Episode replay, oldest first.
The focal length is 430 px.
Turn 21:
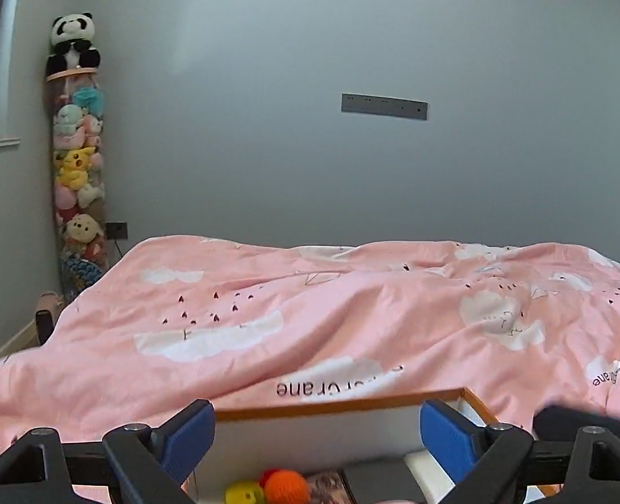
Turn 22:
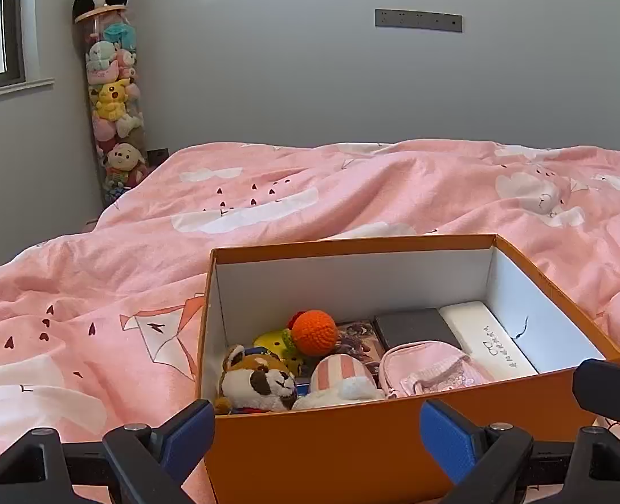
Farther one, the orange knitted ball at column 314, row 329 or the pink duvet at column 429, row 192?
The pink duvet.
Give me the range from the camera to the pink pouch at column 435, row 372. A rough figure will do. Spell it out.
Thirty-two centimetres.
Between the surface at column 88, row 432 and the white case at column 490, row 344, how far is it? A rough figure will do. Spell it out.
Thirty-seven centimetres.
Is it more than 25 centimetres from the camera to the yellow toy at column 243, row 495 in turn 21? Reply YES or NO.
YES.
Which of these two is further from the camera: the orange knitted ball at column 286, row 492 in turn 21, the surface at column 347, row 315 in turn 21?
The surface at column 347, row 315 in turn 21.
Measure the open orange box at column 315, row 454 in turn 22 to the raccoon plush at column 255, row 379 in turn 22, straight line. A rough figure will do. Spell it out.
Ten centimetres.
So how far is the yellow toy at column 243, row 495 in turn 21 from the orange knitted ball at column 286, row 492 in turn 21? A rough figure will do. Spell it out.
Five centimetres.
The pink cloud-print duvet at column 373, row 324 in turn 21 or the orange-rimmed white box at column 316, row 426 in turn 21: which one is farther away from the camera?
The pink cloud-print duvet.
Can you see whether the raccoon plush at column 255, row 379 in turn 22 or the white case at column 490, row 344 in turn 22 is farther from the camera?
The white case.
